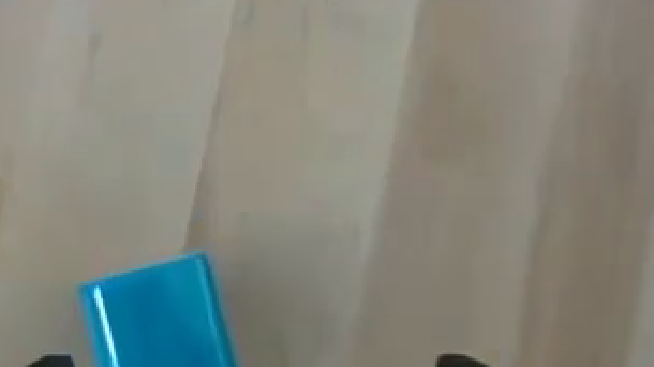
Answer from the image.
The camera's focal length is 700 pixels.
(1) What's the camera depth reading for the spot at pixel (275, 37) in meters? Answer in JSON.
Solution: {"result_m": 0.175}
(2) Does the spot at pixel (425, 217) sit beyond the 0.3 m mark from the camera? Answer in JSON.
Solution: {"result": false}
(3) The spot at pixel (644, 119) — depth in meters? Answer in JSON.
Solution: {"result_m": 0.210}
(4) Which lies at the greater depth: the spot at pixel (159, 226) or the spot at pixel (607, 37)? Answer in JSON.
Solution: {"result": "spot at pixel (607, 37)"}
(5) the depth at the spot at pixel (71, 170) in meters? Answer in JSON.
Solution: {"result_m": 0.154}
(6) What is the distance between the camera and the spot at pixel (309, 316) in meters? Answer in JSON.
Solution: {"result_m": 0.171}
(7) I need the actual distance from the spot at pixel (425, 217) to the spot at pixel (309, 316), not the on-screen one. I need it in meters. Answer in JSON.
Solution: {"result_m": 0.039}
